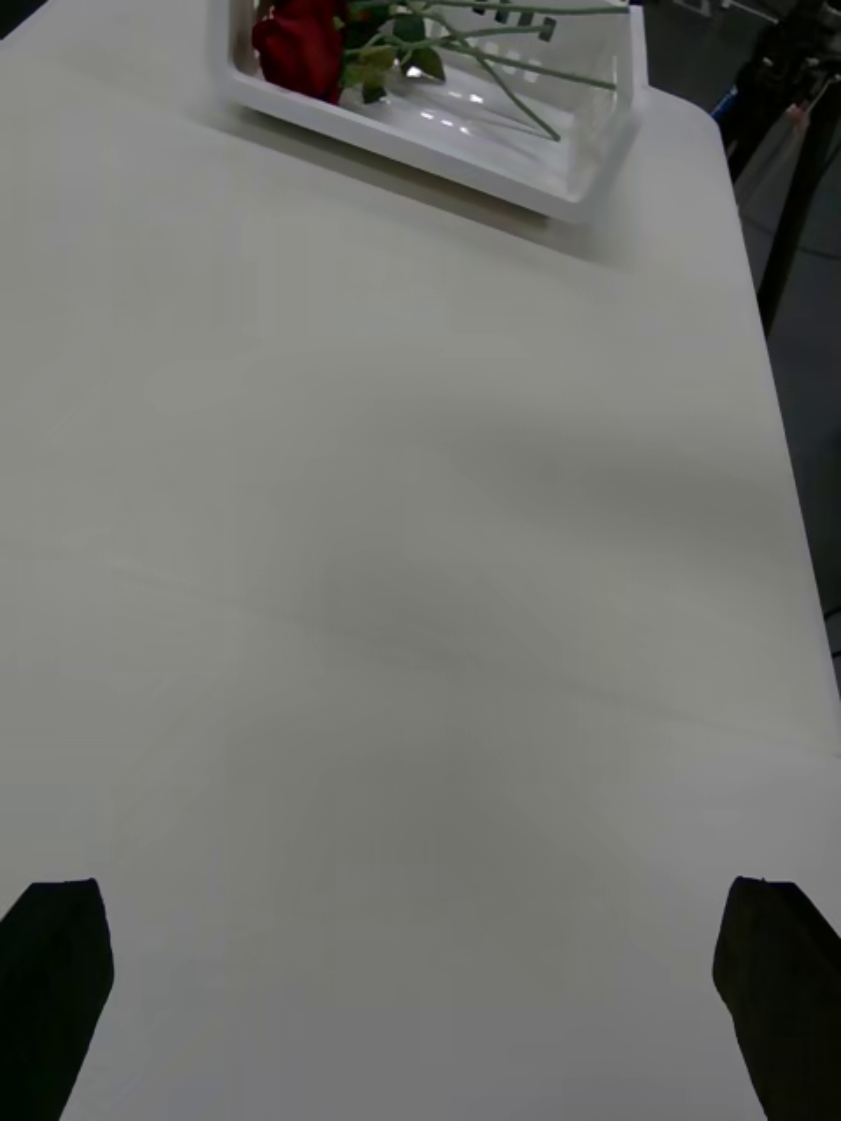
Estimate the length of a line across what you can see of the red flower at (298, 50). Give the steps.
Physical size ≈ 7.2 cm
Edge pixels: (256, 49), (340, 51)
Apparent size = √((340 - 256)² + (51 - 49)²) = 84 px
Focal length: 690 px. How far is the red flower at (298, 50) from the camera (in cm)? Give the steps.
Depth = focal length × physical size / apparent size = 690 × 7.2 / 84 = 59.1 cm
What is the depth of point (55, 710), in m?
0.323
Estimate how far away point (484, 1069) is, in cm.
29.5
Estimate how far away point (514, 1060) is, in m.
0.300
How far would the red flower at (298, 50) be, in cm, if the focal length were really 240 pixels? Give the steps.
Depth = focal length × physical size / apparent size = 240 × 7.2 / 84 = 20.6 cm
